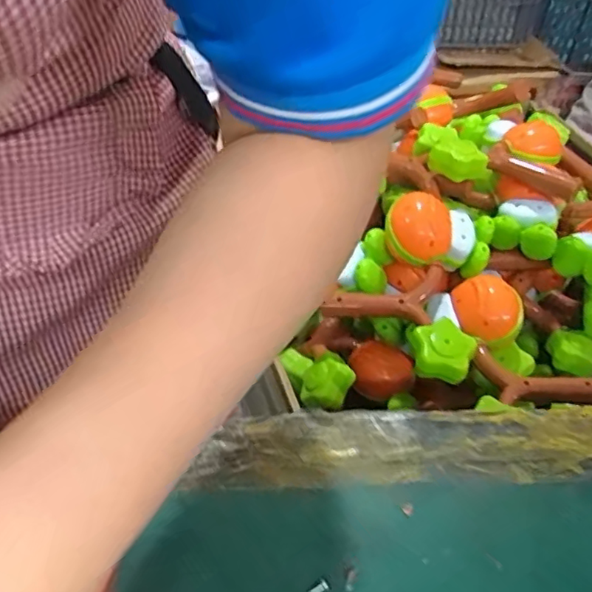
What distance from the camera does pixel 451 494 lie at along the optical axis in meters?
0.299

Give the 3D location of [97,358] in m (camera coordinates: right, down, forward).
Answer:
(-0.060, 0.019, 0.175)

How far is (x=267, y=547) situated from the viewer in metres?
0.275

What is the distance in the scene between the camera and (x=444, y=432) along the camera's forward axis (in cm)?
32.5

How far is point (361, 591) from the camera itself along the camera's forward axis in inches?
10.28

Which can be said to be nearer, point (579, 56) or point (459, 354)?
point (459, 354)

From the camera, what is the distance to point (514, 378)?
627 millimetres

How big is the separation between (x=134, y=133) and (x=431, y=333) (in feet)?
1.290

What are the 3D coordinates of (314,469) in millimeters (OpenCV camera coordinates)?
(10, 92, 307)

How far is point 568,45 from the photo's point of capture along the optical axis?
157.7 centimetres

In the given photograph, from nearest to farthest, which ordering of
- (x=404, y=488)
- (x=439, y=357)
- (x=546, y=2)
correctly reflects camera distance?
(x=404, y=488) < (x=439, y=357) < (x=546, y=2)

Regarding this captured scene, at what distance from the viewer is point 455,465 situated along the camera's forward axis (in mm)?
311

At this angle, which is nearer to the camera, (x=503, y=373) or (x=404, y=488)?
(x=404, y=488)

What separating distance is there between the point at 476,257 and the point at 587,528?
46.1 cm

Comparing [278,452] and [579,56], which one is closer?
[278,452]

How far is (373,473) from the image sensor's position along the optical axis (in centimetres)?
30.7

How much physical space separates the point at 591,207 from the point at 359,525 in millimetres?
703

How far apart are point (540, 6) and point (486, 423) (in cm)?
148.9

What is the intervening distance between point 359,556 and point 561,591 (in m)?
0.092

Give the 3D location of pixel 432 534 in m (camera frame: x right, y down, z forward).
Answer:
(0.067, 0.116, 0.282)

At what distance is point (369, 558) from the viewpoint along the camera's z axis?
27.3 centimetres

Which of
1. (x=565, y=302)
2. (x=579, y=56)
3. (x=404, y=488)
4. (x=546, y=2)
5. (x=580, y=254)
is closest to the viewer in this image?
(x=404, y=488)

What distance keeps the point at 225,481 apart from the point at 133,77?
0.236 meters
